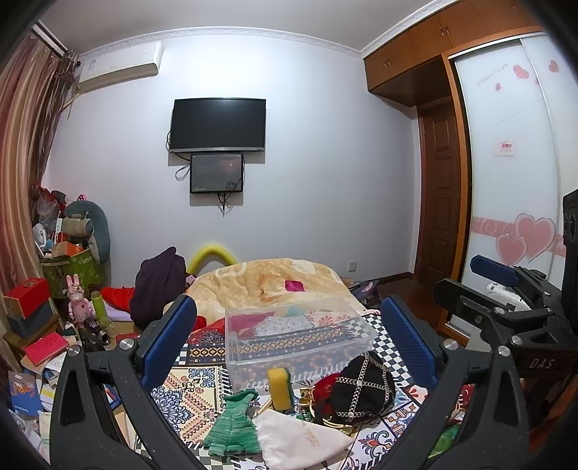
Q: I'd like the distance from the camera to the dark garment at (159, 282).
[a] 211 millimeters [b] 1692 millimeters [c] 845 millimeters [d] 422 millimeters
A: [c] 845 millimeters
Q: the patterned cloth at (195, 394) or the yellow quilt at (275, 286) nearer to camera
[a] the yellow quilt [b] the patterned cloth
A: [b] the patterned cloth
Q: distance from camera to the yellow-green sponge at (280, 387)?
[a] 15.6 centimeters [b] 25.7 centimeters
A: [b] 25.7 centimeters
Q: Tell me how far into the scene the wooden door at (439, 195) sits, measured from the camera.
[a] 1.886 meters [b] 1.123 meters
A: [a] 1.886 meters
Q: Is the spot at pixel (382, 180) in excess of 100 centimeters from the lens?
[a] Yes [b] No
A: [a] Yes
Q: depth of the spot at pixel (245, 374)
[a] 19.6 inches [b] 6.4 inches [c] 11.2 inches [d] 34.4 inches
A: [c] 11.2 inches
